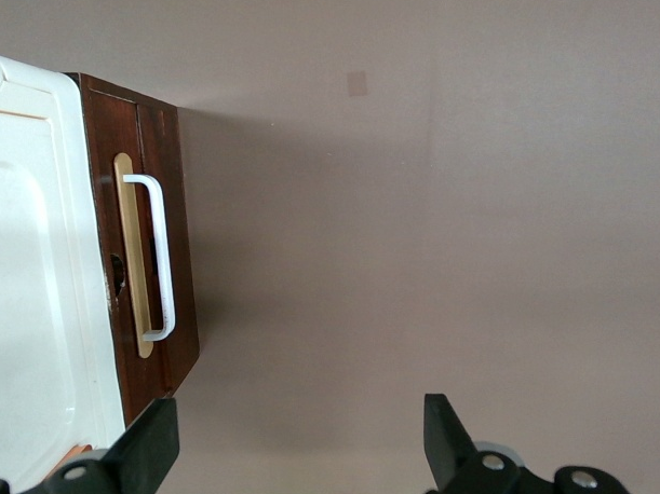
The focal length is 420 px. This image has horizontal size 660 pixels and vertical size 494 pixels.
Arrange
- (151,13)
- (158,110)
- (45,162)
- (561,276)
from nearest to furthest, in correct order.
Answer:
(45,162), (158,110), (151,13), (561,276)

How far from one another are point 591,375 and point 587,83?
0.402m

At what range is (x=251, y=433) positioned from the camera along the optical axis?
2.070 feet

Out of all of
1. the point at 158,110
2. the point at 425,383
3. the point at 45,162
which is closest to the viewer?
the point at 45,162

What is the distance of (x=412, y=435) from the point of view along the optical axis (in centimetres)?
62.6

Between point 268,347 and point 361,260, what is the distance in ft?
0.605

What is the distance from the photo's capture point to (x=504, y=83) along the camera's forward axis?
1.699 ft

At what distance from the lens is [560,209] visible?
0.549 m

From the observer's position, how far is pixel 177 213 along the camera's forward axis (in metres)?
0.530

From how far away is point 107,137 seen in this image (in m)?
0.375

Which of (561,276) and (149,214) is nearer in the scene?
(149,214)

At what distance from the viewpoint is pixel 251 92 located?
20.76 inches

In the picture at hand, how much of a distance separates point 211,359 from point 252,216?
0.221 meters

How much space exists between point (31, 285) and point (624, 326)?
0.689 metres

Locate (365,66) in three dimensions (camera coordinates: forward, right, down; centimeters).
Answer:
(51.8, 4.4, -22.4)

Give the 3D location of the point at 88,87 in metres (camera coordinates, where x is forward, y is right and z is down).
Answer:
(0.346, -0.201, -0.132)

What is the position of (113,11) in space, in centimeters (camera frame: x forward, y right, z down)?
(51.1, -26.5, -28.9)

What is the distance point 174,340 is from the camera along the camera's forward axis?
50.7 cm

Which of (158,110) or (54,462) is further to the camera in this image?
(158,110)

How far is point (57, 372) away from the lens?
30.5 cm

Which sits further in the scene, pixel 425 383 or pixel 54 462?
pixel 425 383

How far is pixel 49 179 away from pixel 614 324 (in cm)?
68.1

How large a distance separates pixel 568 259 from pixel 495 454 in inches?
21.22
